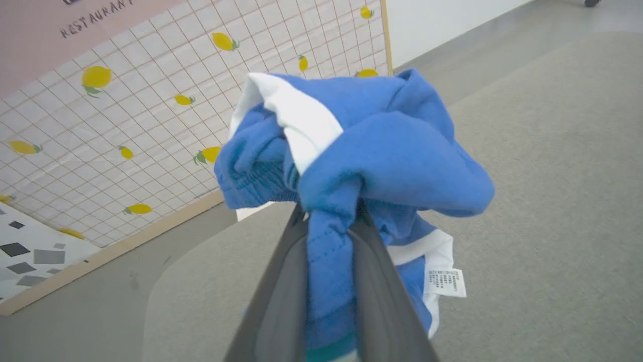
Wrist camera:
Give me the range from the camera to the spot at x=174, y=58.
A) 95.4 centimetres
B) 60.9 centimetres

B

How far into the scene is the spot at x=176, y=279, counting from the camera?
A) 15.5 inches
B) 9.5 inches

A

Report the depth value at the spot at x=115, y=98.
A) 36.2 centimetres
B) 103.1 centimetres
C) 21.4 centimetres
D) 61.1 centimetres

D

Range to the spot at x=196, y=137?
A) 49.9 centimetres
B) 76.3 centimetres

B

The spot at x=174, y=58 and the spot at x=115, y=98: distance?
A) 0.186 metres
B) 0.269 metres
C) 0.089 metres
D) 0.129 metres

A

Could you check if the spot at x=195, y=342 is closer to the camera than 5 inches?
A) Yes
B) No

B

